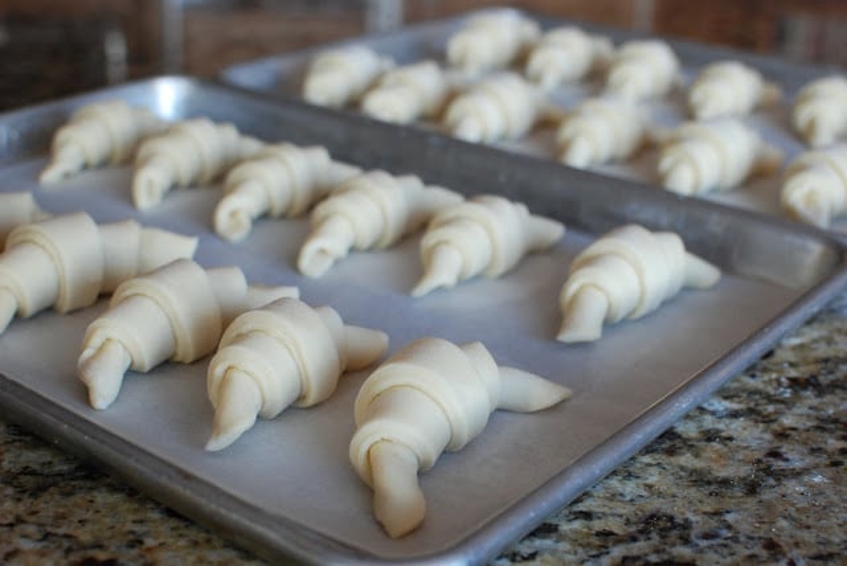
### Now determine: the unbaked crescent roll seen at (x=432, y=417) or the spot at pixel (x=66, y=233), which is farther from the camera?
spot at pixel (x=66, y=233)

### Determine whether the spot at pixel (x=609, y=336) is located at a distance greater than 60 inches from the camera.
no

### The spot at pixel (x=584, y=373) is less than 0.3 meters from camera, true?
no

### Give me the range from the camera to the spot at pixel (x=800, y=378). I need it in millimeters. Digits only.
747

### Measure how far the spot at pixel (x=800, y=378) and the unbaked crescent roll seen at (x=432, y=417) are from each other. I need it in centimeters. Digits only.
17.7

